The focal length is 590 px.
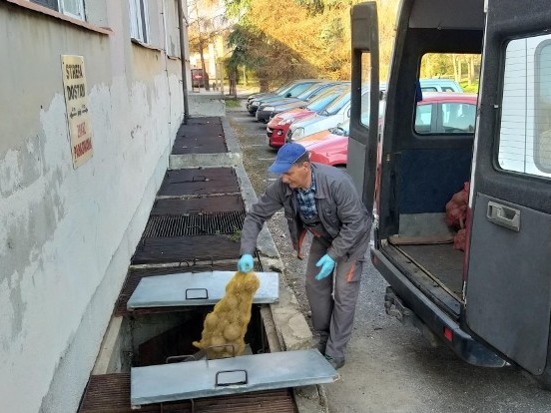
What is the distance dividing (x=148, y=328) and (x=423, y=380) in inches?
90.0

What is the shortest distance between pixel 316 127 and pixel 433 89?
594 centimetres

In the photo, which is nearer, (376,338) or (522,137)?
(522,137)

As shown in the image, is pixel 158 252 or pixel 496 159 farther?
pixel 158 252

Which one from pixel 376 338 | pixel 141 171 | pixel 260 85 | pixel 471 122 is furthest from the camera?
pixel 260 85

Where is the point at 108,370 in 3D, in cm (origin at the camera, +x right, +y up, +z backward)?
(-114, -113, -418)

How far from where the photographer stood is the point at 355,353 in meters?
4.49

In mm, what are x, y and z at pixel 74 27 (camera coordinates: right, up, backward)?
(-1338, 1199, -4102)

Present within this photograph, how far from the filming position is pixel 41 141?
3.20 metres

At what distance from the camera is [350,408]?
3.75 m

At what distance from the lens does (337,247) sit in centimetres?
393

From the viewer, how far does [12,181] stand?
2.76m

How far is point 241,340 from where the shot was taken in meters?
4.08

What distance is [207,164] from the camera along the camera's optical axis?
11336 mm

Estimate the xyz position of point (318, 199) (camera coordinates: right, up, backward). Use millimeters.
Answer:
(288, 49, -3904)

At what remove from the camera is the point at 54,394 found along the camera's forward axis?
3.14m

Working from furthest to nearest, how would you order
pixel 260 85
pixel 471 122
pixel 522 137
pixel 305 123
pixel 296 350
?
pixel 260 85 > pixel 305 123 > pixel 471 122 > pixel 296 350 > pixel 522 137

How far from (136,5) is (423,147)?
6.18m

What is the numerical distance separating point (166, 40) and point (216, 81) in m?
34.3

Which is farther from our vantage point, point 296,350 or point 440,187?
point 440,187

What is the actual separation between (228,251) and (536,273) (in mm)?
3578

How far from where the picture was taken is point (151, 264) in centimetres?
570

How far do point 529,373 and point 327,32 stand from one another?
1179 inches
